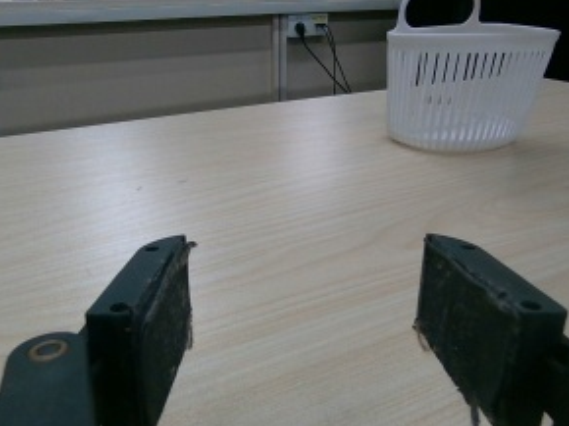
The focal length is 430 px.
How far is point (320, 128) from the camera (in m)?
0.469
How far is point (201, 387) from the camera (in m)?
0.171
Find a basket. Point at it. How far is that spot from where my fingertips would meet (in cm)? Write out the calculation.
Where the fingertips would meet: at (308, 262), depth ≈ 11.4 cm
Basket: at (469, 87), depth ≈ 35.4 cm
Ahead = object depth - fingertip depth = 35.4 - 11.4 = 24.0 cm
Right of the fingertips ≈ 15.5 cm
Down from the fingertips ≈ -13.0 cm
Total distance = √(ahead² + right² + down²) = √(24.0² + 15.5² + (-13.0)²) = 31.4 cm
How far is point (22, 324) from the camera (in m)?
0.204
